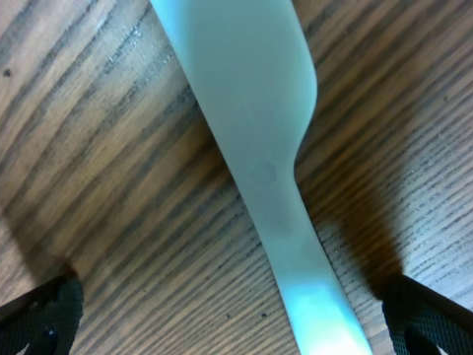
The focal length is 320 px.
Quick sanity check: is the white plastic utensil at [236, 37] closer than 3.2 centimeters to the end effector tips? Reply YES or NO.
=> NO.
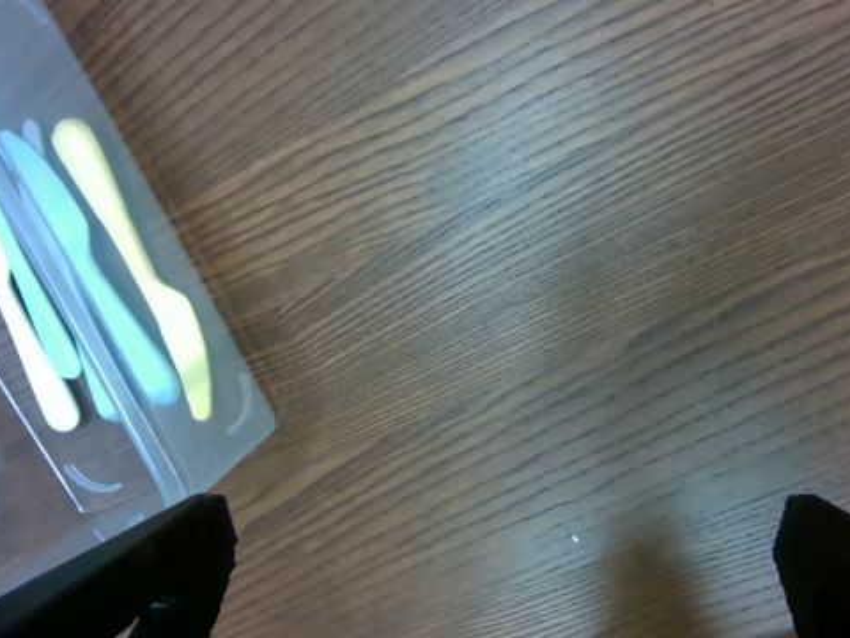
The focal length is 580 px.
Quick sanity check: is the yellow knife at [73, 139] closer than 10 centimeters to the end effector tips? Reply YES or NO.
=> NO.
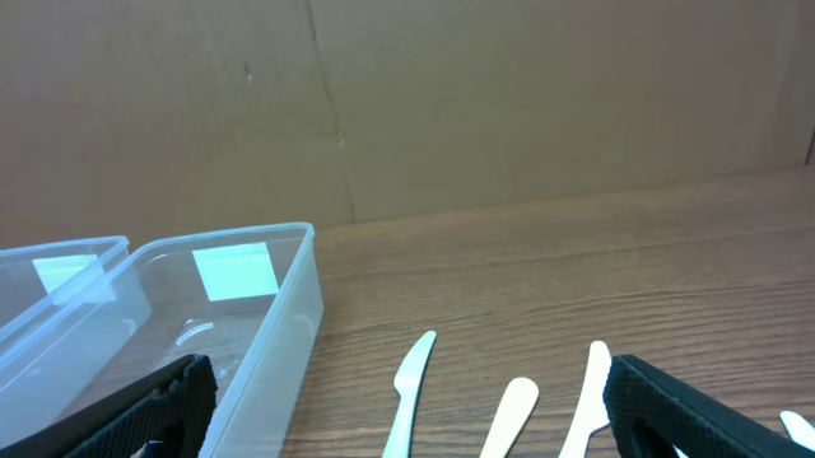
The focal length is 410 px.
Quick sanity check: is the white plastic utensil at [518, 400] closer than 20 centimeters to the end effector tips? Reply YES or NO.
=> NO.
